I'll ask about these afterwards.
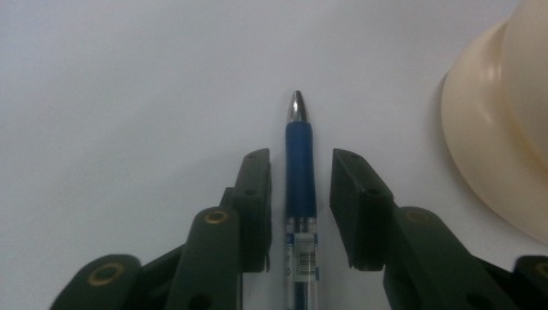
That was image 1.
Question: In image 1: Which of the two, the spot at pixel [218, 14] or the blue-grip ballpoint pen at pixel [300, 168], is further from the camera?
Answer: The spot at pixel [218, 14]

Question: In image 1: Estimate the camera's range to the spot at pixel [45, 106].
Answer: 11.8 centimeters

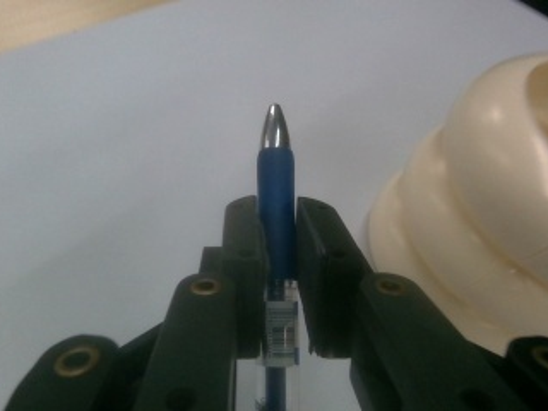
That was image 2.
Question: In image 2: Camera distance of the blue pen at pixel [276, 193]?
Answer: 9.9 centimeters

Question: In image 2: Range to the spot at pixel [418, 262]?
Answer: 16.3 centimeters

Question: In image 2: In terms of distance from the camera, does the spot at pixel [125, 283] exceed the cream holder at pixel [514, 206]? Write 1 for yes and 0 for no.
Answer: 1

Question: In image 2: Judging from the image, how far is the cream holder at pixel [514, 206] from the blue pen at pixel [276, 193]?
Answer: 7.4 centimeters

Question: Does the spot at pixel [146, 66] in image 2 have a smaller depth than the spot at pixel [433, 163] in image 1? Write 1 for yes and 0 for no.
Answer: 0

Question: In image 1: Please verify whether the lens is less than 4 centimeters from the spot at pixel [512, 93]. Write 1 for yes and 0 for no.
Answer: 0

